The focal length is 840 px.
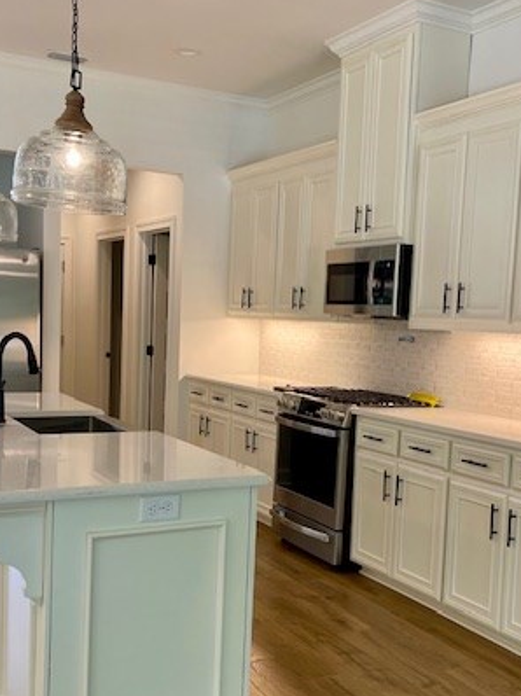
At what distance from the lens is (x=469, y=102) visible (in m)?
3.95

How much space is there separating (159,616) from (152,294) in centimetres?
518

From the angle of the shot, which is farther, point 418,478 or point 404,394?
point 404,394

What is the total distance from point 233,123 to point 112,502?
4.55 metres

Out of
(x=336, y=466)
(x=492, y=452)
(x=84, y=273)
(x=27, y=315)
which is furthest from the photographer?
(x=84, y=273)

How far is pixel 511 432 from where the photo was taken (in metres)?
3.52

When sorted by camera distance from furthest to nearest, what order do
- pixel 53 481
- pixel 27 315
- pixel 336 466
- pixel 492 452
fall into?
1. pixel 27 315
2. pixel 336 466
3. pixel 492 452
4. pixel 53 481

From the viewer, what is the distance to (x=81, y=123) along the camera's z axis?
273 cm

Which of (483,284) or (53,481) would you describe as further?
(483,284)

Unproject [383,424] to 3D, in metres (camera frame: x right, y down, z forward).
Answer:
(0.61, 0.38, 4.11)

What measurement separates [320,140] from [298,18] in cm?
122

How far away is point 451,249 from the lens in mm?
4062

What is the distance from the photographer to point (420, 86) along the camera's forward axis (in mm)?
4337

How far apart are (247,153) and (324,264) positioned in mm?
1546

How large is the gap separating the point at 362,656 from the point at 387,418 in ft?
3.93

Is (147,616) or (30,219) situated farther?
(30,219)

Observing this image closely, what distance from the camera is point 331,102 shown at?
5.58 m

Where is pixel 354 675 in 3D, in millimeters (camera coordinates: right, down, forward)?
(358, 1258, 3132)

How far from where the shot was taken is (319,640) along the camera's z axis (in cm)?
346

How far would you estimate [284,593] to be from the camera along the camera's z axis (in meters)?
4.04

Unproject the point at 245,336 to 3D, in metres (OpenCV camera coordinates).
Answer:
(-0.11, -0.08, 6.42)

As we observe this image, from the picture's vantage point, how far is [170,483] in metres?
2.21

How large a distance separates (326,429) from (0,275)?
2.62 metres
